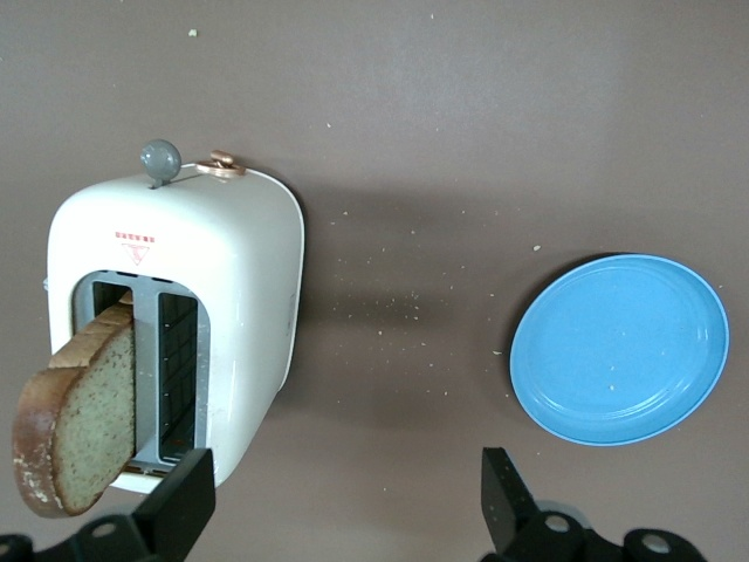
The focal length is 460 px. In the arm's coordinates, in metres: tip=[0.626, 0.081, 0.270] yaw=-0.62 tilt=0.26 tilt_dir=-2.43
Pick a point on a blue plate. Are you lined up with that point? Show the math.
Blue plate: at (620, 348)
Spot straight below the gripper: (385, 252)
Error right in the image ≈ 0.228 m
Error up in the image ≈ -0.095 m
Image right, in the arm's axes = (cos(yaw), sin(yaw)) = (cos(-0.62), sin(-0.62)) = (0.814, -0.581)
Image up, in the arm's axes = (-sin(yaw), cos(yaw)) = (0.581, 0.814)
Move = error right · image right + error up · image up = 0.228 · (0.814, -0.581) + (-0.095) · (0.581, 0.814) = (0.130, -0.210) m
Target = tip + move = (0.626, 0.081) + (0.130, -0.210) = (0.756, -0.129) m
Distance to move = √(0.130² + (-0.210)²) = 0.247 m
Lined up (within 0.02 m)? 0.247 ≥ 0.02, so no
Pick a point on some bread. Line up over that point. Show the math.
Bread: at (74, 427)
Spot straight below the gripper: (385, 252)
Error right in the image ≈ -0.158 m
Error up in the image ≈ -0.038 m
Image right, in the arm's axes = (cos(yaw), sin(yaw)) = (cos(-0.62), sin(-0.62)) = (0.814, -0.581)
Image up, in the arm's axes = (-sin(yaw), cos(yaw)) = (0.581, 0.814)
Move = error right · image right + error up · image up = -0.158 · (0.814, -0.581) + (-0.038) · (0.581, 0.814) = (-0.151, 0.061) m
Target = tip + move = (0.626, 0.081) + (-0.151, 0.061) = (0.475, 0.142) m
Distance to move = √((-0.151)² + 0.061²) = 0.163 m
Lined up already (within 0.02 m)? 0.163 ≥ 0.02, so no
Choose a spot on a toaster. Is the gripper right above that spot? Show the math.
Toaster: at (204, 240)
Spot straight below the gripper: (385, 252)
Error right in the image ≈ -0.098 m
Error up in the image ≈ 0.051 m
Image right, in the arm's axes = (cos(yaw), sin(yaw)) = (cos(-0.62), sin(-0.62)) = (0.814, -0.581)
Image up, in the arm's axes = (-sin(yaw), cos(yaw)) = (0.581, 0.814)
Move = error right · image right + error up · image up = -0.098 · (0.814, -0.581) + 0.051 · (0.581, 0.814) = (-0.050, 0.098) m
Target = tip + move = (0.626, 0.081) + (-0.050, 0.098) = (0.576, 0.179) m
Distance to move = √((-0.050)² + 0.098²) = 0.110 m
Lined up (within 0.02 m)? 0.110 ≥ 0.02, so no
